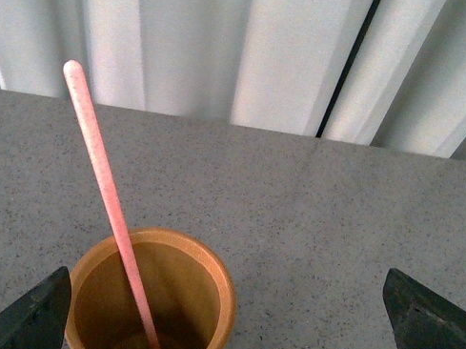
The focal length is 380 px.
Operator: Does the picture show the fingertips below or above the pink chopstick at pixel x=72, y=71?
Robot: The fingertips appear below the pink chopstick at pixel x=72, y=71 in the picture.
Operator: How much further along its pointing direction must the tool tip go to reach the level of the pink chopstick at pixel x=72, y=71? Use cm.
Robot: About 8.4cm along the axis.
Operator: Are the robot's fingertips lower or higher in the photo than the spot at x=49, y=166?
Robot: In the photo, the robot's fingertips appear lower than the spot at x=49, y=166.
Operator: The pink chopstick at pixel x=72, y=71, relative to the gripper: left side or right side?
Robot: Left, judging by the image.
